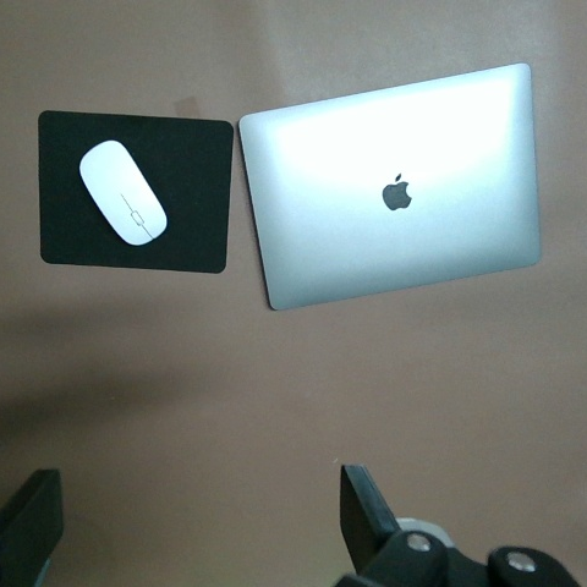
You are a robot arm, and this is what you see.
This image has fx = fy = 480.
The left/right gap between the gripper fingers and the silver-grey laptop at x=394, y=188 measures 18 cm right.
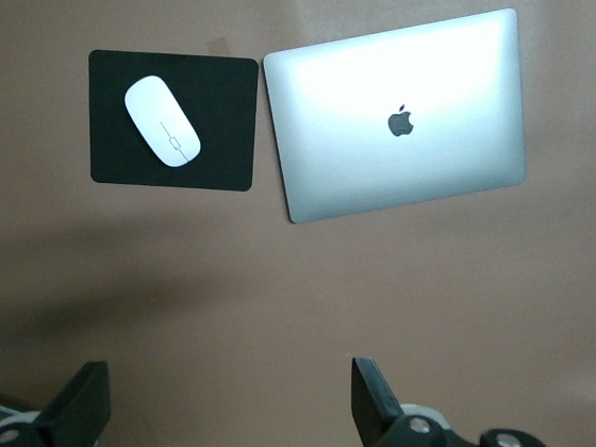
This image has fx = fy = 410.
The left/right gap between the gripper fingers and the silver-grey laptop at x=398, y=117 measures 18 cm right.
